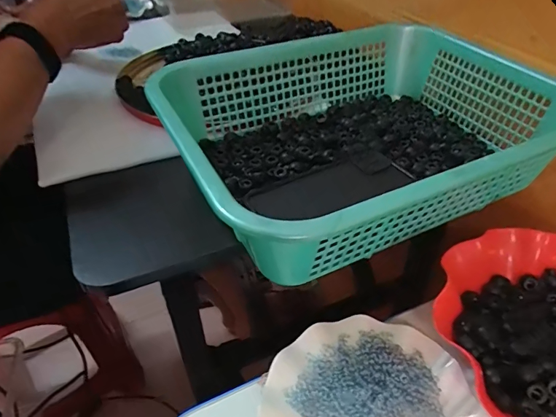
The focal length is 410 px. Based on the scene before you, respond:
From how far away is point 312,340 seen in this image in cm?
40.0

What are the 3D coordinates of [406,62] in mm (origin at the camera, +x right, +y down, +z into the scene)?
(174, -197, 552)

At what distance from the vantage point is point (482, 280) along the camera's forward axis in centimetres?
43.5

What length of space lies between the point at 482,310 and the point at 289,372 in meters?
0.197

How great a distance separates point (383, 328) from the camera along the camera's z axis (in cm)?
40.4

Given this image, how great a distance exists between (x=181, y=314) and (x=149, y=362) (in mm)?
750

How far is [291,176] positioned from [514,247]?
25.4 cm

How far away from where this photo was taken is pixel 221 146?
0.484 m

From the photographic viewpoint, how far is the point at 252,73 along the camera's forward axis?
0.489 meters

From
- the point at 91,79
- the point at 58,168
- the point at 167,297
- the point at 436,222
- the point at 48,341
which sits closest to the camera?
the point at 436,222

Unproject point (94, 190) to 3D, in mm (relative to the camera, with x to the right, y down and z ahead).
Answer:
(-207, -20, 471)

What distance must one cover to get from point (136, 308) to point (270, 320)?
25.55 inches

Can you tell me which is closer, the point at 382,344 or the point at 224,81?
the point at 382,344

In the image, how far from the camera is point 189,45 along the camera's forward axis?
69.3 cm

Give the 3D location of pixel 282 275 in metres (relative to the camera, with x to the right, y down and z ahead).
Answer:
(0.004, 0.052, 0.323)

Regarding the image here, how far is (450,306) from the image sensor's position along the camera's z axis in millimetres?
378

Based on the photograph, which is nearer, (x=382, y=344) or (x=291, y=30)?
(x=382, y=344)

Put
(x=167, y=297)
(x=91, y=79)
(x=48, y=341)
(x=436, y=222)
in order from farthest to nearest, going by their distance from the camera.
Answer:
(x=48, y=341) → (x=91, y=79) → (x=167, y=297) → (x=436, y=222)

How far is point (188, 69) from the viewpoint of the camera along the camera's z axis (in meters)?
0.464

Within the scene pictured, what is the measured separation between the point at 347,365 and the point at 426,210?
0.163 metres

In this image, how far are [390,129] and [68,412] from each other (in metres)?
0.940

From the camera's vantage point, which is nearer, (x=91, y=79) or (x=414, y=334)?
(x=414, y=334)

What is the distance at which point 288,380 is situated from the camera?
0.373 m
